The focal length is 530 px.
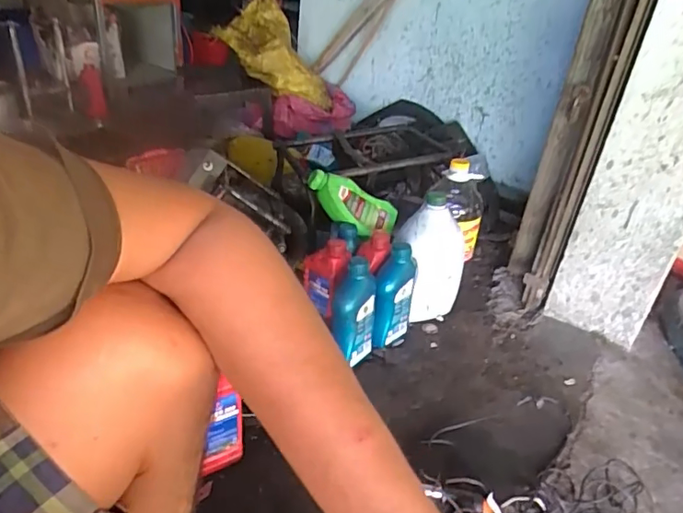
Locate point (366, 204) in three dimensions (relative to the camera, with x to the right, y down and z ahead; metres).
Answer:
(0.060, -0.120, 1.234)

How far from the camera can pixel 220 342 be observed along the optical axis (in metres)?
0.351

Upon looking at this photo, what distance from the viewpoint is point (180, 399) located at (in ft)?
1.132

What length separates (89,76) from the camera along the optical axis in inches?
80.71

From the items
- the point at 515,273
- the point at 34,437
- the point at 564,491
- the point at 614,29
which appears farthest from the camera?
the point at 515,273

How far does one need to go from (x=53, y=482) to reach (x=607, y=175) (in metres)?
1.145

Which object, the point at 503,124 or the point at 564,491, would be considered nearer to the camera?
the point at 564,491

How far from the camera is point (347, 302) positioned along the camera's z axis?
106.2 centimetres

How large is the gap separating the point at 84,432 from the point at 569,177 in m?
1.153

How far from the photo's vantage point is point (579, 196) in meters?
1.178

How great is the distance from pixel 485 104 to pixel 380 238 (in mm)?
919

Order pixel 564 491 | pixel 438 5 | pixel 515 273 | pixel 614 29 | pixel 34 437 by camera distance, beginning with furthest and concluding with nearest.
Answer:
1. pixel 438 5
2. pixel 515 273
3. pixel 614 29
4. pixel 564 491
5. pixel 34 437

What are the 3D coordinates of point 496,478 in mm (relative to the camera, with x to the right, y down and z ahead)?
(261, 373, 868)

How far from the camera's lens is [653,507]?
86.6cm

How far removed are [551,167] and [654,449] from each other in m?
0.665

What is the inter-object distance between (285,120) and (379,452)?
5.659 ft

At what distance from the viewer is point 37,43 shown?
207.0cm

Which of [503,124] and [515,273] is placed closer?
[515,273]

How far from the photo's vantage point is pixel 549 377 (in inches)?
43.65

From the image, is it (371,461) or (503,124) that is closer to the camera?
(371,461)

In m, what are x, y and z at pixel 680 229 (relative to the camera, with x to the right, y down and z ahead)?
(0.703, -0.055, 1.071)

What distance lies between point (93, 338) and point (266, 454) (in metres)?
0.684

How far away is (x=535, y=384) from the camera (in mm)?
1082
